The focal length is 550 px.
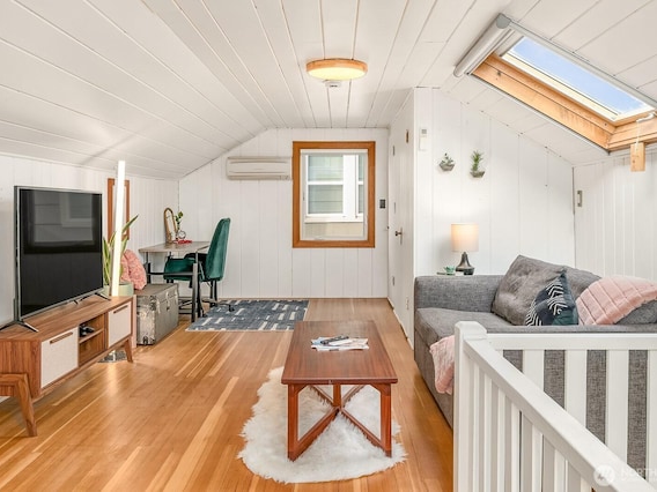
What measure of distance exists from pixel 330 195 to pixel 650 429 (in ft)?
19.3

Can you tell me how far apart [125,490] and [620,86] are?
310 cm

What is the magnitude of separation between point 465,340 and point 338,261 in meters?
5.64

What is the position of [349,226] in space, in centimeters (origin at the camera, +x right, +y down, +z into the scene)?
(29, -26, 741)

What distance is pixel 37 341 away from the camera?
2838mm

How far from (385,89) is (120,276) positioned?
9.15 feet

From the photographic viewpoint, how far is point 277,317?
6010 mm

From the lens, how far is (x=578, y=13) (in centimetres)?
249

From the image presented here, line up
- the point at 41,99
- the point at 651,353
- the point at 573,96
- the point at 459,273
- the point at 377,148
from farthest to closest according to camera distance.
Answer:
the point at 377,148
the point at 459,273
the point at 573,96
the point at 41,99
the point at 651,353

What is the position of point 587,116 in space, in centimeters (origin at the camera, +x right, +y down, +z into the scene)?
(179, -90, 378)

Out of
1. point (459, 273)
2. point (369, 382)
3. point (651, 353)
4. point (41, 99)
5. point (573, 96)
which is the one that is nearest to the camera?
point (651, 353)

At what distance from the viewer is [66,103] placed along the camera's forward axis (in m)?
3.11

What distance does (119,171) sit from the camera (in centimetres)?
428

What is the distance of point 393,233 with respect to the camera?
635 centimetres

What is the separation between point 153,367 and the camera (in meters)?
4.10

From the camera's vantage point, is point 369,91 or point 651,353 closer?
point 651,353

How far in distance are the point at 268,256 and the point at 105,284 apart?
2.90 metres

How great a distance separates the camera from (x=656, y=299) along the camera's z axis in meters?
2.42

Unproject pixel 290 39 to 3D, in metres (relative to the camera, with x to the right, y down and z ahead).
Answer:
(-0.23, -1.27, 3.35)

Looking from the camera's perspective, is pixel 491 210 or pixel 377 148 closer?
pixel 491 210

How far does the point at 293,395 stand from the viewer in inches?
97.4

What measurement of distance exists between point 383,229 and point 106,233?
3.49 meters

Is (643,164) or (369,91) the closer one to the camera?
(643,164)
